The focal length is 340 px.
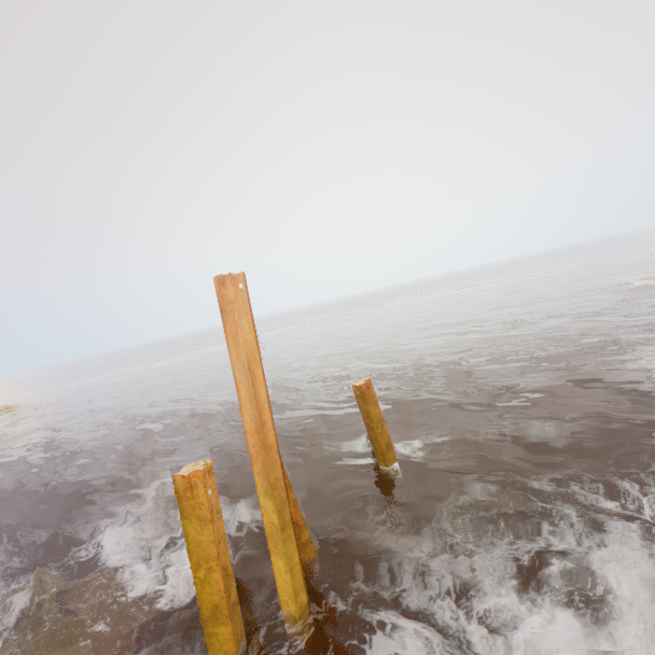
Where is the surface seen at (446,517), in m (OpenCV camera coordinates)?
(2.70, 4.33, 7.69)

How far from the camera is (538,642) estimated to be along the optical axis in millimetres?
4774

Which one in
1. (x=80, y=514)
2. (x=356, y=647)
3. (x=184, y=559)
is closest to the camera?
(x=356, y=647)

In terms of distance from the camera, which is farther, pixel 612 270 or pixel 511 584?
pixel 612 270

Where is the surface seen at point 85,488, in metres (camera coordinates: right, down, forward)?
(-10.09, 6.76, 14.48)

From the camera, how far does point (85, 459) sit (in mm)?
18520

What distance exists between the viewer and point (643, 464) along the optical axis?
7.86 metres

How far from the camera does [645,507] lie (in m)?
6.63

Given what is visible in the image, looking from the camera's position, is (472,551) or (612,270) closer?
(472,551)

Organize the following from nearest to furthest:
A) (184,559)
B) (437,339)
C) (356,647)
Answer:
(356,647) < (184,559) < (437,339)

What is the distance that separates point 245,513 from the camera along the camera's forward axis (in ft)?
32.2

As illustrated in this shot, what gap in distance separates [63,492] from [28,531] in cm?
289

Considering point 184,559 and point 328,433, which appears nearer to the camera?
point 184,559

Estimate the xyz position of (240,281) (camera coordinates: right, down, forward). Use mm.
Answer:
(-1165, -606, 4679)

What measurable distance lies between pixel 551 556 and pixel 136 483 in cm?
1413

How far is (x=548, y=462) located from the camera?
8790 mm

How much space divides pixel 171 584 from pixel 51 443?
23.4 metres

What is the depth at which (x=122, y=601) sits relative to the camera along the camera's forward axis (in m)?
6.94

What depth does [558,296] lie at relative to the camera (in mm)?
37085

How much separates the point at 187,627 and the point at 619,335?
22.3m

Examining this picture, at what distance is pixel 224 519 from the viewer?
9.73 metres

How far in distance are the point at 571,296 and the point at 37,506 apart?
143 feet

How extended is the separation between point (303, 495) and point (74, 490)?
433 inches
